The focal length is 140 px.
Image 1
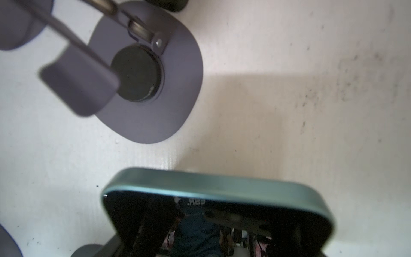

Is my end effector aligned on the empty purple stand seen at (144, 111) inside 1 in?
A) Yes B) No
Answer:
B)
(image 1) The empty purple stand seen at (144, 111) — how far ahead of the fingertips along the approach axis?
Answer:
1.3 in
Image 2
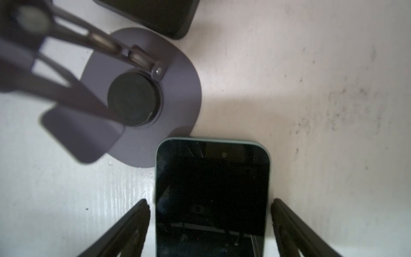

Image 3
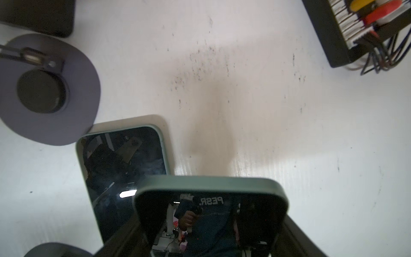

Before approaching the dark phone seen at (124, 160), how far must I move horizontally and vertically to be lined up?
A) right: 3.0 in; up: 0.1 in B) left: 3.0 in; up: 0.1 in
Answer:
B)
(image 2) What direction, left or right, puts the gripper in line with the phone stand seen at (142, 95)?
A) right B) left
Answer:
B)
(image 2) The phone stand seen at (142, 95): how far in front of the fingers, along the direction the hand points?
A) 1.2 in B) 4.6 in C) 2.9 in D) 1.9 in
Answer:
A)
